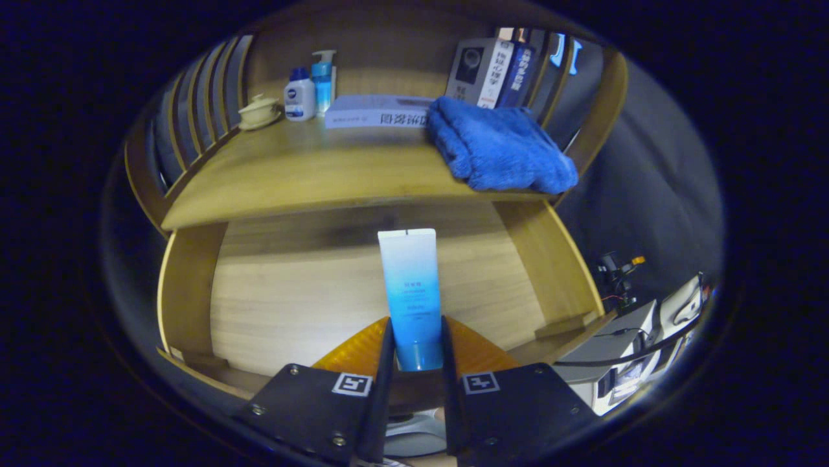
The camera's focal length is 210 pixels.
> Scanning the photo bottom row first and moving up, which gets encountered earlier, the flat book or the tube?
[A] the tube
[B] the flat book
[A] the tube
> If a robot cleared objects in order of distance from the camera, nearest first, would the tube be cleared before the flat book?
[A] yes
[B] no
[A] yes
